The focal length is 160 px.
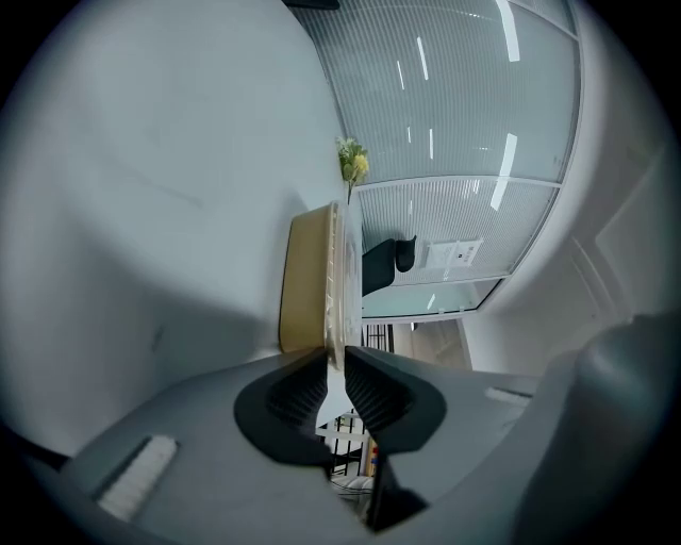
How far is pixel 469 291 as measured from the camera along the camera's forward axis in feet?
5.758

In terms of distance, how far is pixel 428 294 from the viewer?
1869mm

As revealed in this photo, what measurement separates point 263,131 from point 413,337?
6.746 m

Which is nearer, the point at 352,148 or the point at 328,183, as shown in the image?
the point at 328,183

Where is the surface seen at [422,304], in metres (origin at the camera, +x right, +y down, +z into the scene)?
(1.197, 0.499, 2.108)

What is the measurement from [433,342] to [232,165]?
6456 mm

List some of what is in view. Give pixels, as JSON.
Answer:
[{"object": "tan box", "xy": [303, 282]}]

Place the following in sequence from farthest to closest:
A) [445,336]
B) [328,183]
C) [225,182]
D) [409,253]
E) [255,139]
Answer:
[445,336] > [409,253] > [328,183] > [255,139] > [225,182]

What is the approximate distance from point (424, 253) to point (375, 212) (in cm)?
60.4

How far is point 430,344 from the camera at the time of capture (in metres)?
4.954

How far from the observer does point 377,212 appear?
3.383ft

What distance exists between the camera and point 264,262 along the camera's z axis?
11.2 cm

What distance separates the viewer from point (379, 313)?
2.439 meters

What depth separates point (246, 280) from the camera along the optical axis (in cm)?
9.3

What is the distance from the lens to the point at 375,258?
1035 millimetres

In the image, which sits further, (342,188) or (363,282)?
(363,282)

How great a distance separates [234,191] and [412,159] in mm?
970

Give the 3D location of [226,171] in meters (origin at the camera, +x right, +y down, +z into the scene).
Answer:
(-0.069, -0.060, 0.077)
